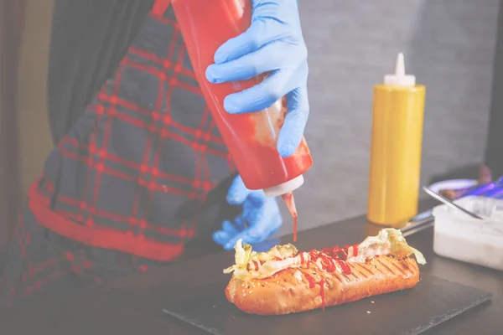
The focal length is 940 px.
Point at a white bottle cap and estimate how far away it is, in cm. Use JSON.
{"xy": [284, 187], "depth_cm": 94.2}
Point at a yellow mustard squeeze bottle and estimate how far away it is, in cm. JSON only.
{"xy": [396, 147], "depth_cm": 122.9}
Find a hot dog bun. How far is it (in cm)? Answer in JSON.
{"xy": [321, 275], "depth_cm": 96.5}
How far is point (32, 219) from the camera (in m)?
1.188
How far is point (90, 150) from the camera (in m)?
1.184
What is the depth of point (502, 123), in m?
1.669
